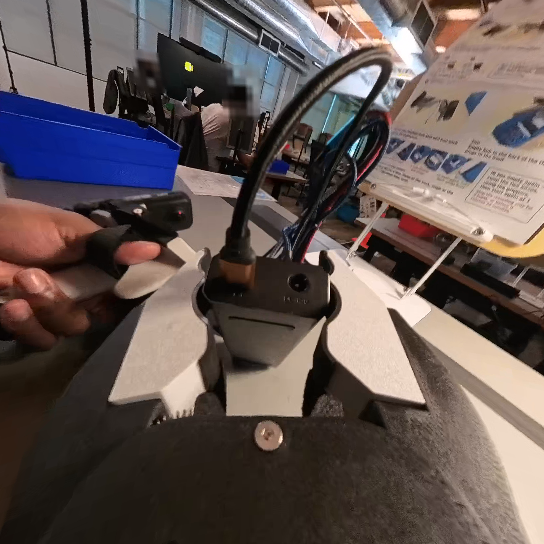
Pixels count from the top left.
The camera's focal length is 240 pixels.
what is distance of the table @ <493, 372> to the camera It's 35.5 centimetres away.
what is distance of point <536, 474> to the camera It's 23.6 centimetres away.
what is distance of point <49, 16> to the camera It's 420.9 centimetres away.
what is distance of point <34, 363> to the camera It's 18.0 centimetres away.
what is distance of point <40, 77> to the camera It's 441.4 centimetres away.
what is distance of point <110, 266> to the camera It's 16.2 centimetres away.
From the viewpoint of this shot, is point <439, 429> under 10 centimetres away? Return a boolean. true
